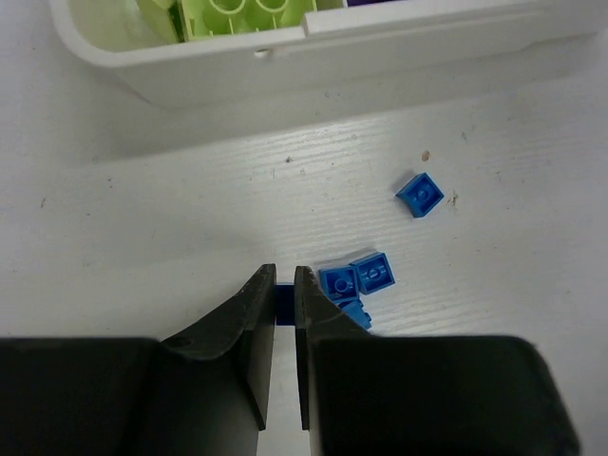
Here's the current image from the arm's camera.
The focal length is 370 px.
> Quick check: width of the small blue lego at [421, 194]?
1.8 cm
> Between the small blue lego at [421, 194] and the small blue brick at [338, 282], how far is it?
5.9 cm
